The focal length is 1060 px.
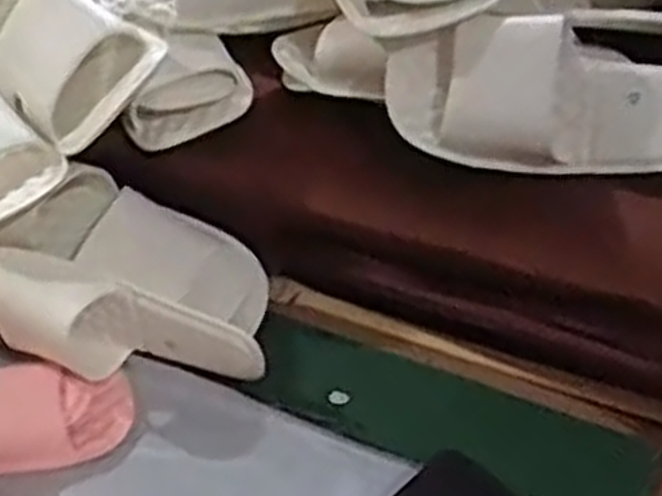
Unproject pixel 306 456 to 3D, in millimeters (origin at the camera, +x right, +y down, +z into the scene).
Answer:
(-17, 140, 703)

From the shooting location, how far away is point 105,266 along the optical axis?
2.649 feet

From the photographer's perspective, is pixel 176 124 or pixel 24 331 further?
pixel 176 124

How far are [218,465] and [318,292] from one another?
179mm

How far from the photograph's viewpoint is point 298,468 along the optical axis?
2.287 ft

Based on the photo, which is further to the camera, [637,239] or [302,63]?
[302,63]

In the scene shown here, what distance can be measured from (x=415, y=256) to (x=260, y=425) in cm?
16.0

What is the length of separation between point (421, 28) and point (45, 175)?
0.283 metres

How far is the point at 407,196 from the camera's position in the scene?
755 millimetres

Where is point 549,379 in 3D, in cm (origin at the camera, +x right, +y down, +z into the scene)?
(15.3, 9.2, 73.4)

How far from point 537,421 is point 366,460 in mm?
131

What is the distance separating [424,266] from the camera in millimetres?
741

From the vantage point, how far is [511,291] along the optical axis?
0.707 m

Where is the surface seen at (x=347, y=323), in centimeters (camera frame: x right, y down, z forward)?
(1.3, 5.9, 81.8)

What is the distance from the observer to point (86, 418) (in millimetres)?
735

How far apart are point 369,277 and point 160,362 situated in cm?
16.7

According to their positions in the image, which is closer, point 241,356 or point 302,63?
point 241,356

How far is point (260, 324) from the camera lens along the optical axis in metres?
0.781

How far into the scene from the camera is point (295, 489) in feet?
2.247

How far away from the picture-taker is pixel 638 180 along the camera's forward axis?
0.719 m

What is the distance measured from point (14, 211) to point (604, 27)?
0.459 meters
